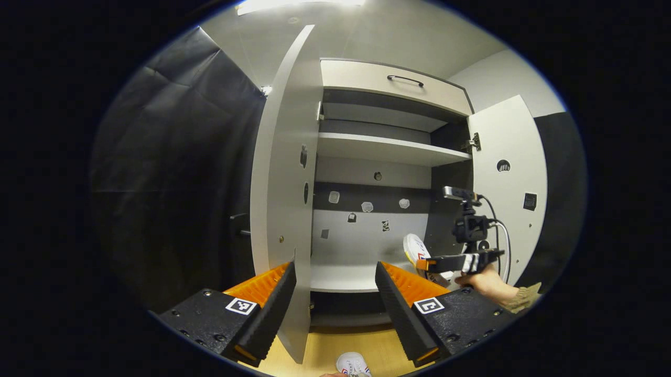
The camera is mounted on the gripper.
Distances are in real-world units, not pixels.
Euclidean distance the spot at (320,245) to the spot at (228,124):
768 mm
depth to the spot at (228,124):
634 mm
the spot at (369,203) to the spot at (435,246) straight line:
337 mm
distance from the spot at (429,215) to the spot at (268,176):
695 mm
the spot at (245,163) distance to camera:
788 mm
